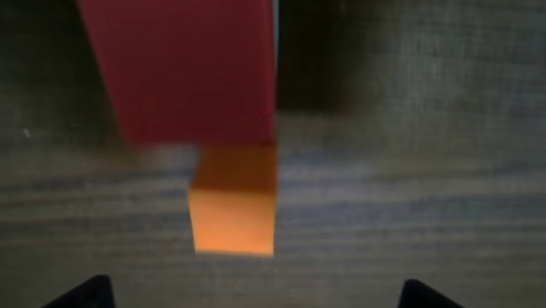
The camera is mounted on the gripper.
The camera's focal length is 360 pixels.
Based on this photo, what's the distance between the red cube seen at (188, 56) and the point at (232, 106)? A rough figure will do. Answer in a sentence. distance from the red cube seen at (188, 56) to the point at (232, 106) is roughly 1 centimetre
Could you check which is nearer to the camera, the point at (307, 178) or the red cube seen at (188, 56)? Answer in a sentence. Depth-wise, of the point at (307, 178) and the red cube seen at (188, 56), the nearer is the red cube seen at (188, 56).
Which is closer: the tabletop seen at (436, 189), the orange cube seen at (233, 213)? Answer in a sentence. For the tabletop seen at (436, 189) versus the orange cube seen at (233, 213), closer to the camera is the orange cube.
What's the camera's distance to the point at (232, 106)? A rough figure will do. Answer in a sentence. The z-distance from the camera to the point at (232, 106) is 6 centimetres.
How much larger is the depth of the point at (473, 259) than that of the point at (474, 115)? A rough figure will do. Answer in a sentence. The distance from the camera to the point at (473, 259) minus the distance to the point at (474, 115) comes out to 4 centimetres.
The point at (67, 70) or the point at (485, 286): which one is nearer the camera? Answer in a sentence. Of the point at (67, 70) and the point at (485, 286), the shallower in depth is the point at (67, 70).
